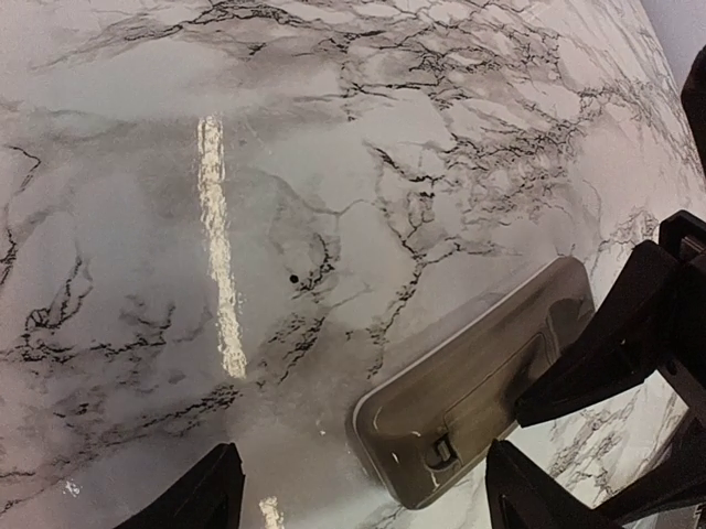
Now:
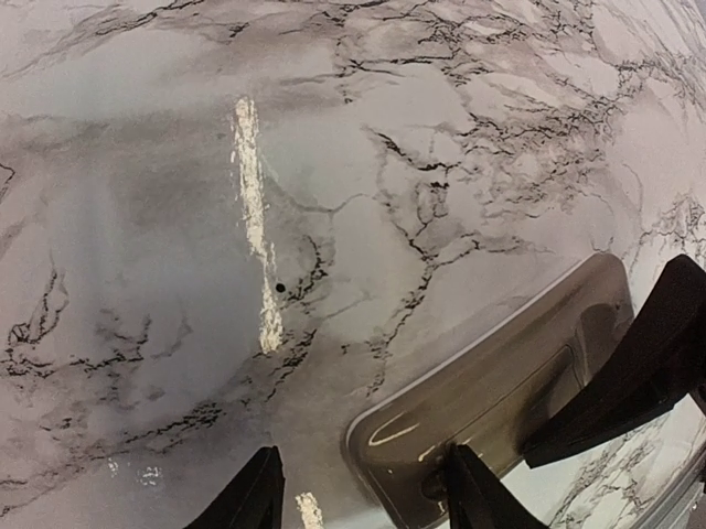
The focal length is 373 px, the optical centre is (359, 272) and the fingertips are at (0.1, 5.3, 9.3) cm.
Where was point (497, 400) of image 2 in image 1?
[482, 379]
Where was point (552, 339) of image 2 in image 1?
[525, 326]
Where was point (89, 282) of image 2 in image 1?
[115, 269]
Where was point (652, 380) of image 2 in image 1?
[623, 352]
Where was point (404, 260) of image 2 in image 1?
[398, 258]
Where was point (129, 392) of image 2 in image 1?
[150, 376]
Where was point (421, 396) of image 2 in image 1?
[416, 377]
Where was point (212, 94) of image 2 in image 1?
[234, 104]
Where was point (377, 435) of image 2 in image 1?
[381, 412]
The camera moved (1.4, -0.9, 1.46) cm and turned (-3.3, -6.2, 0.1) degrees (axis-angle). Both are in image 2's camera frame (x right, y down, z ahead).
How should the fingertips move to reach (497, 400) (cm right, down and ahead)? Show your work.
Same point in image 1: (482, 379)
Lens distortion: too large to triangulate
Depth by eye ≈ 10.0 cm
Right of the camera ≈ 4.0 cm
Down from the camera ≈ 3.8 cm
Offset = (right, down, depth) - fingertips = (4.0, 3.8, 10.0) - (0.1, 5.3, 9.3) = (3.9, -1.5, 0.7) cm
Between the fingers? maybe
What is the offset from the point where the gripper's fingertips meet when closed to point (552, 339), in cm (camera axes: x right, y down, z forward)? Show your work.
Same point in image 1: (525, 326)
Lens distortion: too large to triangulate
Depth by eye ≈ 11.0 cm
Right of the camera ≈ 6.3 cm
Down from the camera ≈ 2.2 cm
Offset = (right, down, depth) - fingertips = (6.3, 2.2, 11.0) - (0.1, 5.3, 9.3) = (6.2, -3.1, 1.7) cm
Between the fingers? no
